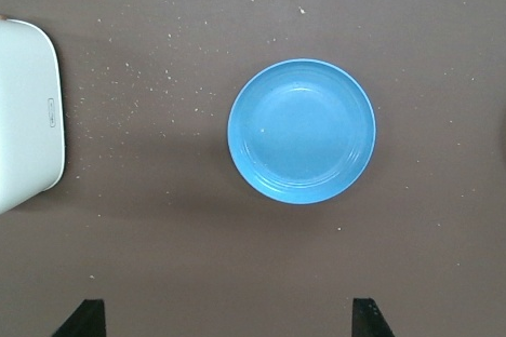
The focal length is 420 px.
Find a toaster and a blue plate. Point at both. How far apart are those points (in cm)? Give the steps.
Toaster: at (10, 118), depth ≈ 44.9 cm
Blue plate: at (301, 131), depth ≈ 57.9 cm
Gap in the image plane ≈ 32.7 cm
Depth gap = 57.9 − 44.9 = 13.0 cm
Straight-line distance = √(gap in the image plane² + depth gap²) = √(32.7² + 13.0²) = 35.2 cm
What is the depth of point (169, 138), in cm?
58.9
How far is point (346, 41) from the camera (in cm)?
55.8
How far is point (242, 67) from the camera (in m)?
0.567
